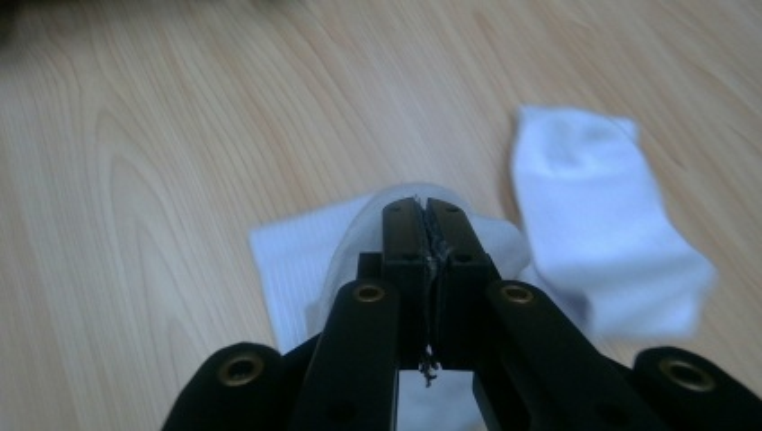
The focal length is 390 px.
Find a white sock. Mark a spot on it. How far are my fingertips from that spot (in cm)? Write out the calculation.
Where the fingertips would meet: at (411, 238), depth ≈ 11.2 cm
White sock: at (617, 266), depth ≈ 20.4 cm
Ahead = object depth - fingertip depth = 20.4 - 11.2 = 9.2 cm
Right of the fingertips ≈ 11.6 cm
Down from the fingertips ≈ 2.1 cm
Total distance = √(ahead² + right² + down²) = √(9.2² + 11.6² + 2.1²) = 15.0 cm
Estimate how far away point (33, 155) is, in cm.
19.3
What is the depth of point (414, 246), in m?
0.08
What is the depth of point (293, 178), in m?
0.20
